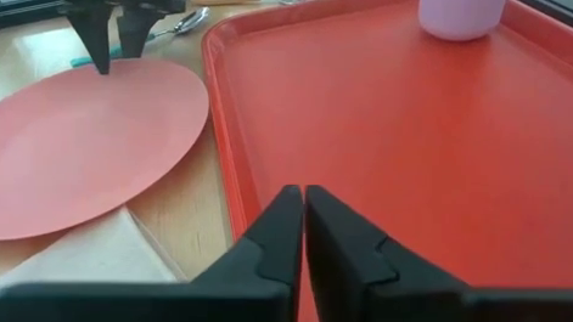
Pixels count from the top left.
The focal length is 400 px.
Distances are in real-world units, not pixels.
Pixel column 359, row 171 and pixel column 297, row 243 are 23cm apart.
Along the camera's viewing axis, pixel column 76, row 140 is 36cm out.
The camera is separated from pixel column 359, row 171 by 30cm.
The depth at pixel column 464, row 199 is 27cm.
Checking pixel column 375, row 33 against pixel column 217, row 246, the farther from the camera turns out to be pixel column 375, row 33.
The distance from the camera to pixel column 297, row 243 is 7cm.
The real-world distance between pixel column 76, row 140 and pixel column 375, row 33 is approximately 34cm.
